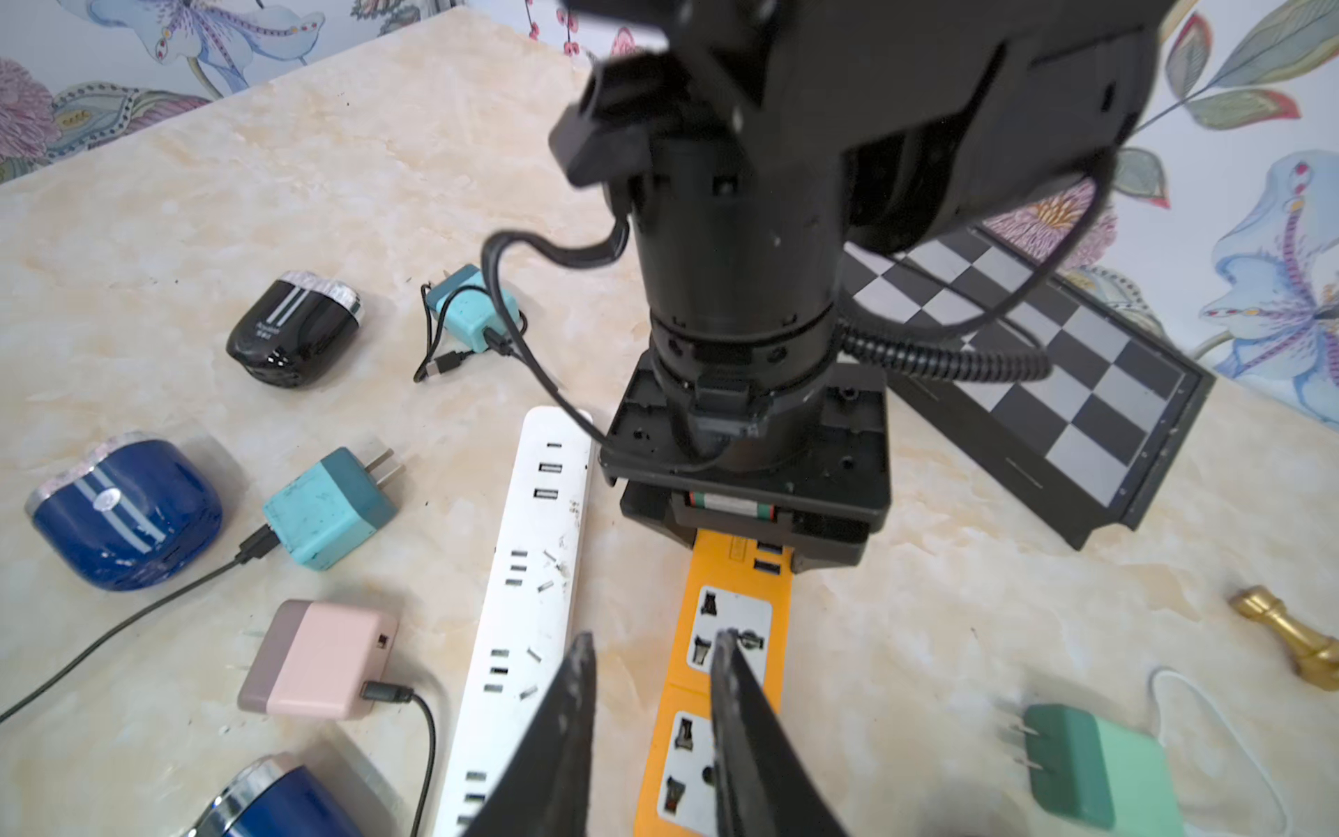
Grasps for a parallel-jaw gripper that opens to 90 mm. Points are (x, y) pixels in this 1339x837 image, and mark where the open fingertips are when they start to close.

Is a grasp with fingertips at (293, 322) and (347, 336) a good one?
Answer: No

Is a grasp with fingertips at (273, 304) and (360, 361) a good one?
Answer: Yes

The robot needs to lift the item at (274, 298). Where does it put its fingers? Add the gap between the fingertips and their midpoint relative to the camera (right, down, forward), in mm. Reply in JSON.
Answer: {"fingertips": [[239, 385], [379, 311]], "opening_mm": 89, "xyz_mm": [-221, -34, 304]}

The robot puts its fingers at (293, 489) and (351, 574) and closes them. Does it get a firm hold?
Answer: Yes

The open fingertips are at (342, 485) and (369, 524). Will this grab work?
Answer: No

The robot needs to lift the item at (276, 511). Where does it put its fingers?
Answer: [[278, 480], [370, 587]]

